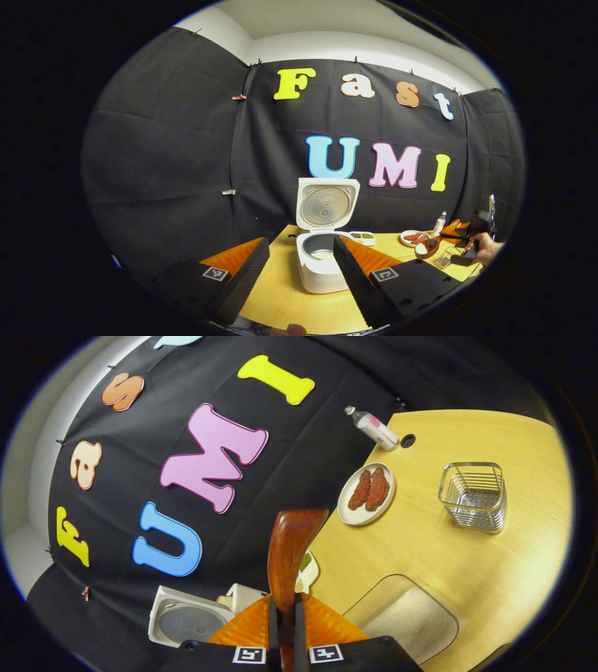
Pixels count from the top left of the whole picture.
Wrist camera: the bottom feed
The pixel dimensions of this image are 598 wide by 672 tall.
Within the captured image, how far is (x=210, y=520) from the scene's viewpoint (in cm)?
67.1

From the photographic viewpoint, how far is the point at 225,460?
0.63m

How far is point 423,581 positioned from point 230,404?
2.616 ft

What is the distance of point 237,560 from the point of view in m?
0.73

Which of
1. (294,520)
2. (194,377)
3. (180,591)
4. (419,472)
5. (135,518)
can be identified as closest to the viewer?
(294,520)

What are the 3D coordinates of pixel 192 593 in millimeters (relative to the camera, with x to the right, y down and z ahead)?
(-479, 464, 692)

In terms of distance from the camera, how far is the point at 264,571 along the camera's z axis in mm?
775

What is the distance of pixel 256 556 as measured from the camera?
2.456 feet

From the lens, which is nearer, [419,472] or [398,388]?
[419,472]

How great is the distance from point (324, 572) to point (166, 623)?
48.4 cm

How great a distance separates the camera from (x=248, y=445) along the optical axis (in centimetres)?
63.3

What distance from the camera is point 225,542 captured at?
0.71m

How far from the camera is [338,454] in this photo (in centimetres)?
71.2

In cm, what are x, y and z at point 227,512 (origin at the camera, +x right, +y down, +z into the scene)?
(-26.6, 3.3, 67.8)

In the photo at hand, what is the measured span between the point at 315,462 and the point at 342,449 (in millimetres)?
129

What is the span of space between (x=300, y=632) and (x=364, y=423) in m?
0.53

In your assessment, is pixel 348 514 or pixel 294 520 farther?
pixel 348 514
